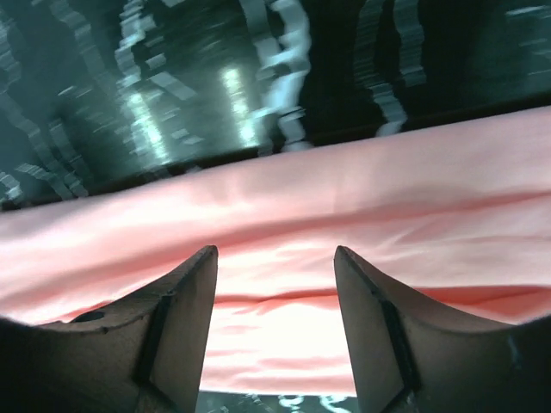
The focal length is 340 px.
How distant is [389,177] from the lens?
0.480 feet

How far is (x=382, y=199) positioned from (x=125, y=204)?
13.9 centimetres

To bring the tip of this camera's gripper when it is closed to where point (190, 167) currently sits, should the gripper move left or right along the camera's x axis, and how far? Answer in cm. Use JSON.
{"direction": "left", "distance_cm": 4.3}

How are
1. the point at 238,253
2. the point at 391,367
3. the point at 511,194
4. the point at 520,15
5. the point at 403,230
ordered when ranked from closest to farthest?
the point at 391,367 → the point at 520,15 → the point at 511,194 → the point at 403,230 → the point at 238,253

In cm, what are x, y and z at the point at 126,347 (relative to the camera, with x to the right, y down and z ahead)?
(-2.8, 2.5, 6.2)

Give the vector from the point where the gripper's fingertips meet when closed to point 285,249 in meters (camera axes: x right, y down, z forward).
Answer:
(0.005, 0.002, 0.034)

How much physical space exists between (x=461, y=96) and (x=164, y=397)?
5.48 inches

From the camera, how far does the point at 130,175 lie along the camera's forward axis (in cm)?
18.4

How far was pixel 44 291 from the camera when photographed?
251 millimetres

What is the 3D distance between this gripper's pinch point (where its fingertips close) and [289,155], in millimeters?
45

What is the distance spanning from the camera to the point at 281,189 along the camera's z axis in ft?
0.525

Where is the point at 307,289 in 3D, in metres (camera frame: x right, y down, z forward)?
(0.017, 0.046, 0.195)

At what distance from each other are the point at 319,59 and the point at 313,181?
2.03 inches

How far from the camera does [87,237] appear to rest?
0.684 feet

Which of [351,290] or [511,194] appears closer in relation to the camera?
[351,290]

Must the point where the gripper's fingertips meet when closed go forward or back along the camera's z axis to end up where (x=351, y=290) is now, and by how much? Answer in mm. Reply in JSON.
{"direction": "back", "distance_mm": 30}

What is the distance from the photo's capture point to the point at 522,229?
0.487 feet

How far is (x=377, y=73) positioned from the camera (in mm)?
128

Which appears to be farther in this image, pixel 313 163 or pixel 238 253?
pixel 238 253

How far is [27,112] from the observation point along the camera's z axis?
173 mm

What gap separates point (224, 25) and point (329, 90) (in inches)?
1.89

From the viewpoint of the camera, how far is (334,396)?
28.1 cm

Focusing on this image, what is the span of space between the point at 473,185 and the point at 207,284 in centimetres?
11.7

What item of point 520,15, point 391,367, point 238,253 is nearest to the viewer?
point 391,367

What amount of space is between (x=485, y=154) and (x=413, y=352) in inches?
3.96

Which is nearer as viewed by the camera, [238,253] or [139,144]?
[139,144]

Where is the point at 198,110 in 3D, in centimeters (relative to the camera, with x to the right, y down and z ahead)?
(-3.7, -4.5, 15.3)
